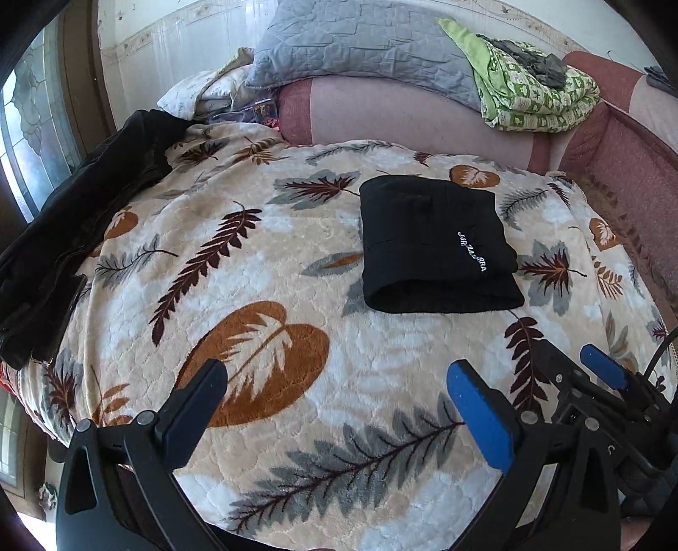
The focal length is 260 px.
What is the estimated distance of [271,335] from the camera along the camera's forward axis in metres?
0.229

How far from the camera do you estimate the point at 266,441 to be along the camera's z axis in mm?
166

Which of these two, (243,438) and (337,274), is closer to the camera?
(243,438)

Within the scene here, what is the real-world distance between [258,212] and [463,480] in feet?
1.292

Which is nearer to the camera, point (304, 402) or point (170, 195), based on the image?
point (304, 402)

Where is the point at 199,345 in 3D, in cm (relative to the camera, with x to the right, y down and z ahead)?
(-13.0, 5.7, 21.6)

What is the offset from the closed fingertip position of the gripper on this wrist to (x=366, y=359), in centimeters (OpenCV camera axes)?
(2.5, 2.9, 8.4)

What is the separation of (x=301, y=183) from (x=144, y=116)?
0.464 m

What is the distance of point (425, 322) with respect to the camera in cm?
24.0

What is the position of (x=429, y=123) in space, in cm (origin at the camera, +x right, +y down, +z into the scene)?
(22.6, -39.8, 53.0)

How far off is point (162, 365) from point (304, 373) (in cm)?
13.9

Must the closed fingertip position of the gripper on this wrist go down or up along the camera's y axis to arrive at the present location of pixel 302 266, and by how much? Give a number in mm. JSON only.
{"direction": "up", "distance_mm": 54}

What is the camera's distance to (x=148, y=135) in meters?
0.429

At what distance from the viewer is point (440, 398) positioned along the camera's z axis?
18.7 centimetres

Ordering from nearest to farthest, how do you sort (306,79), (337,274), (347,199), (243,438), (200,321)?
(243,438), (200,321), (337,274), (347,199), (306,79)

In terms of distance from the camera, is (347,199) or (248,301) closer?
(248,301)

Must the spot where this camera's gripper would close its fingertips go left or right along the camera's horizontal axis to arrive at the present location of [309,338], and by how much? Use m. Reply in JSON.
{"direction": "left", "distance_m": 0.024}

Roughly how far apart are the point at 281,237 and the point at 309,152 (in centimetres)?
30.9

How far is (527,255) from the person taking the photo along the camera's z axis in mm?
311

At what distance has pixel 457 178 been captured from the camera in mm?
449

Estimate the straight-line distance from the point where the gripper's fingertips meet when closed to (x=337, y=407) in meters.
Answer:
0.082

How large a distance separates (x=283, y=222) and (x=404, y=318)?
203 mm

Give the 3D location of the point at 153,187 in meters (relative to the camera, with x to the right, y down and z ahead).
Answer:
(-0.394, -0.207, 0.427)

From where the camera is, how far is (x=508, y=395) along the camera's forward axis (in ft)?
0.599

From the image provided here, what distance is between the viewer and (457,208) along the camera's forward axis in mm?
286

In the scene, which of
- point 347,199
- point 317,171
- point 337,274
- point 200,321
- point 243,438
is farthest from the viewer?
point 317,171

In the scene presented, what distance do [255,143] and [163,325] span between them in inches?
19.08
